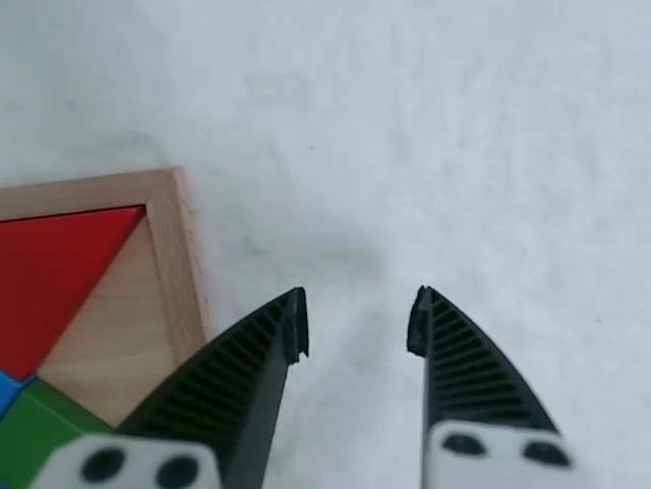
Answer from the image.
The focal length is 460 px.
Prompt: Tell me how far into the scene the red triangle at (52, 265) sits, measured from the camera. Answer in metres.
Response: 0.14

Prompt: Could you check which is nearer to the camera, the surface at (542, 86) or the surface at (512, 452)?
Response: surface at (512, 452)

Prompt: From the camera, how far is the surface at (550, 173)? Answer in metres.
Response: 0.13

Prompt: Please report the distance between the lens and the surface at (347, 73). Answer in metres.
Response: 0.13

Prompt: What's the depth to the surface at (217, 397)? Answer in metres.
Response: 0.09

